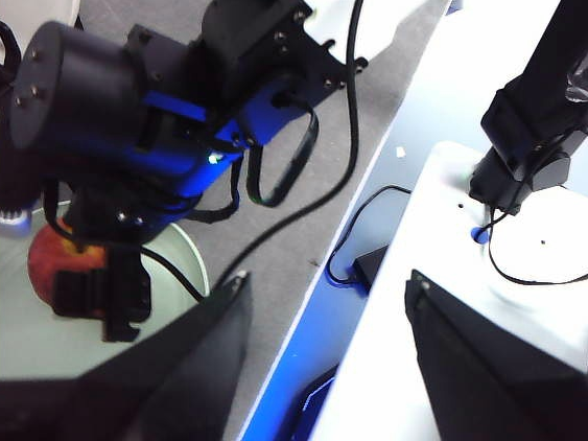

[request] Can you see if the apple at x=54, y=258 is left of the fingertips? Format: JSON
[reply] {"value": true}
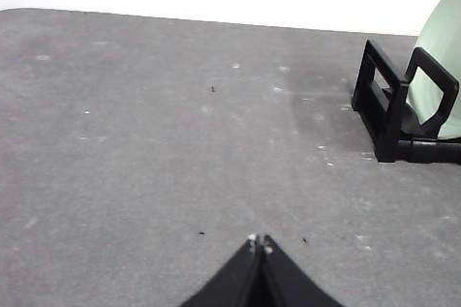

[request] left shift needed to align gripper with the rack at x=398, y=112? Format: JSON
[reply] {"value": false}
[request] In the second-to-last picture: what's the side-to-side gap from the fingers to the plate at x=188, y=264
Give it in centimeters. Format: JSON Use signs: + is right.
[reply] {"right_cm": -13.1}
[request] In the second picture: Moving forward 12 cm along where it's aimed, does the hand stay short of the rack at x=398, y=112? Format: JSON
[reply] {"value": true}
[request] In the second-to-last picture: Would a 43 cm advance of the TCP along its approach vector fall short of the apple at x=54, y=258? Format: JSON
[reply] {"value": false}
